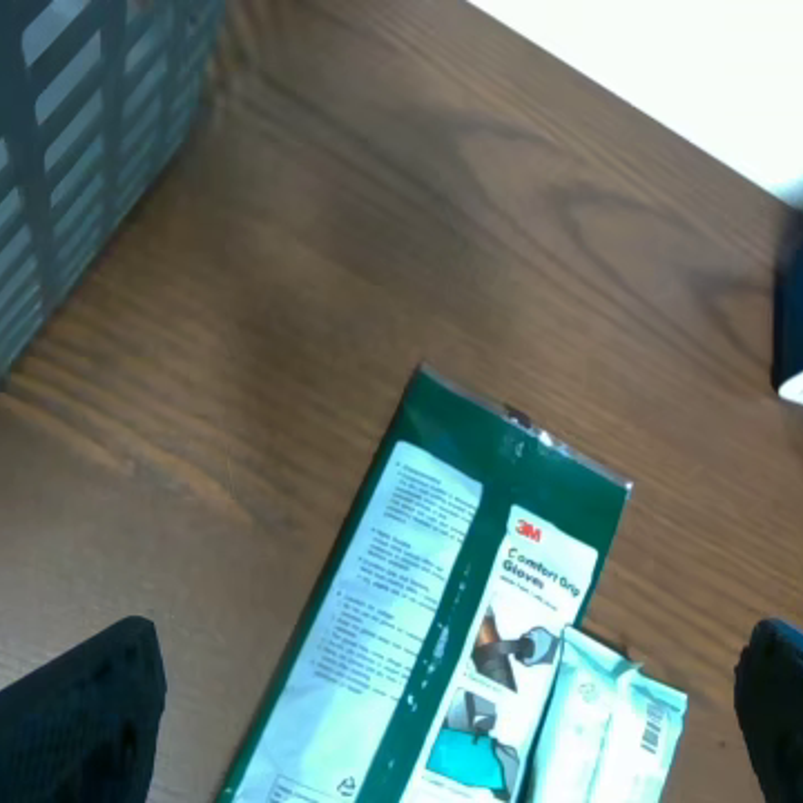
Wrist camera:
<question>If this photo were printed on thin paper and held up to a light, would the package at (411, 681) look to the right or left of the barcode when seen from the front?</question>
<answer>Left</answer>
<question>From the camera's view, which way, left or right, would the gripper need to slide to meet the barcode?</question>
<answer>Right</answer>
